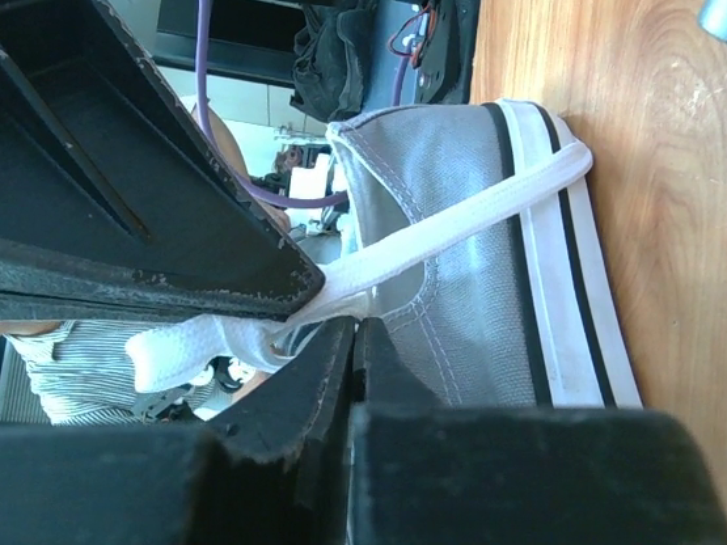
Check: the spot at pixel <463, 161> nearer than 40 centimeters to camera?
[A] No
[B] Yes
[B]
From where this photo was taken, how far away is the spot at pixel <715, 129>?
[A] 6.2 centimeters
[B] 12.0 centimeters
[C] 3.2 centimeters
[B]
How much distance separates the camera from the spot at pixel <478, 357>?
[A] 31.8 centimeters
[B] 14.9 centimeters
[B]
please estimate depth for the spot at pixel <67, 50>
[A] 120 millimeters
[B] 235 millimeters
[A]
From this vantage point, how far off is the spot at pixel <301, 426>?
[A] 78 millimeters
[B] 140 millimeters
[A]
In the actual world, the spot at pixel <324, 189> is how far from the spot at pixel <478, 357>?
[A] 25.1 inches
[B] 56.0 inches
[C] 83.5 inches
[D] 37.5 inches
[D]
